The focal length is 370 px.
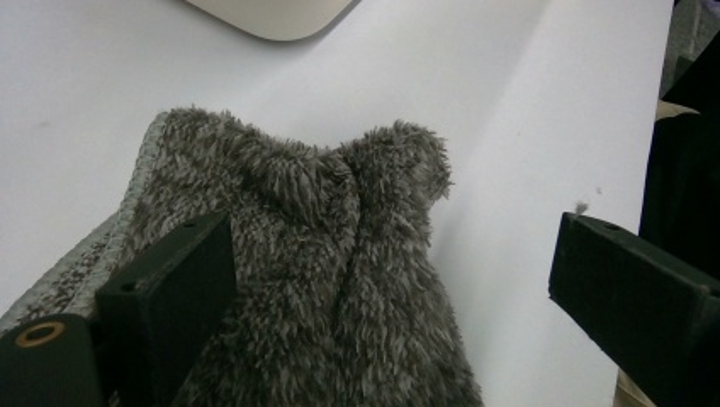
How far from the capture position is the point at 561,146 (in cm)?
18.5

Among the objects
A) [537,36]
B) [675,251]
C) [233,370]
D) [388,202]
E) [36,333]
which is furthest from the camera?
[675,251]

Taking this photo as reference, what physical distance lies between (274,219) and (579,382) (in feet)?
0.425

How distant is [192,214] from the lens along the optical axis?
4.62 inches

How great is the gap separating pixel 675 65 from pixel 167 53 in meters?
1.823

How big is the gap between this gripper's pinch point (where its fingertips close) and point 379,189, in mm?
14

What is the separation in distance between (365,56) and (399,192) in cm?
11.2

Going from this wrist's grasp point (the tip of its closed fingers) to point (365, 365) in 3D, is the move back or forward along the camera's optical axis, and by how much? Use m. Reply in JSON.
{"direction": "back", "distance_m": 0.018}

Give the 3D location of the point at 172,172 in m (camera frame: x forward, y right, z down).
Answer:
(0.121, -0.062, -0.010)

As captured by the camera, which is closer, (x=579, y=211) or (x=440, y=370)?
(x=440, y=370)

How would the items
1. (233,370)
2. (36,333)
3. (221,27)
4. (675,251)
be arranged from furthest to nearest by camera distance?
(675,251) → (221,27) → (233,370) → (36,333)

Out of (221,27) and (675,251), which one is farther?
(675,251)

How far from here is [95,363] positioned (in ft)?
0.169

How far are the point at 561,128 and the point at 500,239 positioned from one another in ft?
0.252

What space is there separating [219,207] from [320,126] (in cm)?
7.0

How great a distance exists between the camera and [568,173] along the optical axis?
0.179 m

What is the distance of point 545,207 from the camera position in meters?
0.169

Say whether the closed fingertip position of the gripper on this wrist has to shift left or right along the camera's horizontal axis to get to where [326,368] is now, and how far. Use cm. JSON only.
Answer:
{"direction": "left", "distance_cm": 1.9}

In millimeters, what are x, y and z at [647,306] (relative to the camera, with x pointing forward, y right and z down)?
(67, 53, 19)

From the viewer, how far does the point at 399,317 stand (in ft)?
0.324

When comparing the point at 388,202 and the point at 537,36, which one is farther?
the point at 537,36

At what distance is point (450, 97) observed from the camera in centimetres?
19.0

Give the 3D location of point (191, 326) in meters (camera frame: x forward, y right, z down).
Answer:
(0.069, -0.032, 0.023)

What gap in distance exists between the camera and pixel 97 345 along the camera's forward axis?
0.186 feet

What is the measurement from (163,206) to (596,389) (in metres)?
0.169

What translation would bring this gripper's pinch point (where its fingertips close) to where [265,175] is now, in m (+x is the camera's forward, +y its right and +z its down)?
(0.007, -0.041, -0.017)

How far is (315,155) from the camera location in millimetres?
130
